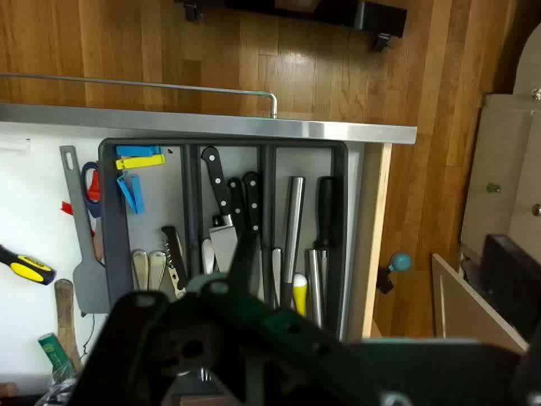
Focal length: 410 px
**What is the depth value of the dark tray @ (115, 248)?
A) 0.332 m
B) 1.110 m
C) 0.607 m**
C

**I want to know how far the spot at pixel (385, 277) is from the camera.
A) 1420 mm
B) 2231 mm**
A

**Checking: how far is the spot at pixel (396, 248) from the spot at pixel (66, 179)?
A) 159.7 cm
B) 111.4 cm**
B

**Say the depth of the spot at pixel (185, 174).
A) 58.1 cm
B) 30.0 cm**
A

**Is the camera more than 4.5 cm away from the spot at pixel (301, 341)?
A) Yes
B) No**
A

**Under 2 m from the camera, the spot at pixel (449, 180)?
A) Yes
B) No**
A

